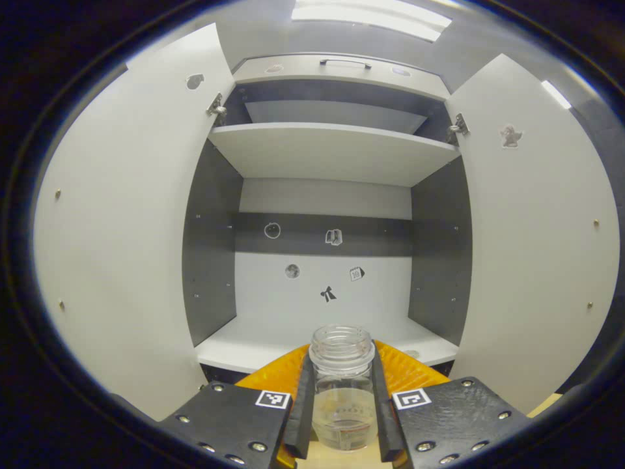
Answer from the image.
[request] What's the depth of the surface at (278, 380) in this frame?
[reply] 8.7 cm
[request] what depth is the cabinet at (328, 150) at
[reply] 41.5 cm
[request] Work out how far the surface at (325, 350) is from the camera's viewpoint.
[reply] 9.7 cm
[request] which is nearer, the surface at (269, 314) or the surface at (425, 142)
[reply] The surface at (425, 142)
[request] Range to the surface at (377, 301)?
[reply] 55.3 cm
